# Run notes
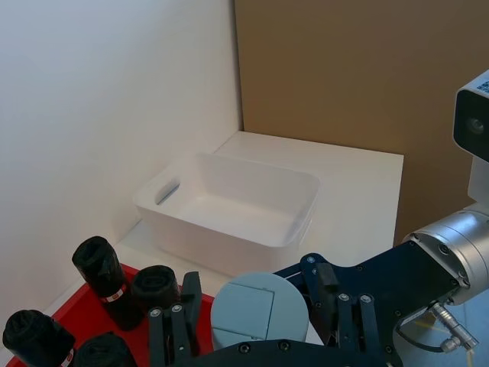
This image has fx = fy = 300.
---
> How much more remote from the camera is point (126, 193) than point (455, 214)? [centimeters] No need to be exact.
Around 37 centimeters, I think.
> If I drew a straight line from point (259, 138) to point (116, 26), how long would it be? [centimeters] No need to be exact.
Just about 53 centimeters.
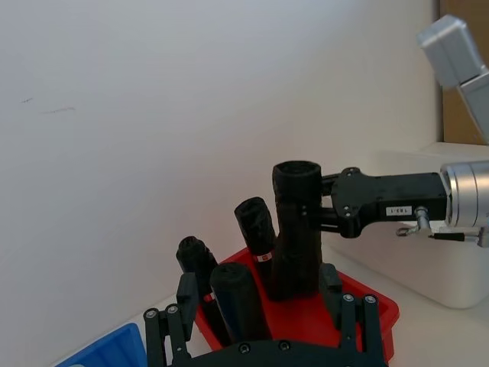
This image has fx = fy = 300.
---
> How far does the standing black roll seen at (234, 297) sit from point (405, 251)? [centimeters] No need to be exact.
About 23 centimeters.
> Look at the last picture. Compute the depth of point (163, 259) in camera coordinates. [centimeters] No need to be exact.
Close to 52 centimeters.
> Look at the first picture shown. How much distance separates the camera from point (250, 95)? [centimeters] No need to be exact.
It's roughly 92 centimeters from the lens.
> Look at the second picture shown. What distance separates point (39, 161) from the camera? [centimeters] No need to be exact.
Point (39, 161) sits about 41 centimeters away.
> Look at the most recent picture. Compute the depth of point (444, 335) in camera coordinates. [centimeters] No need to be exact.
Looks like 34 centimeters.
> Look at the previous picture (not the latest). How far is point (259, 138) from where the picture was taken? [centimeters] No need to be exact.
Its depth is about 95 centimeters.
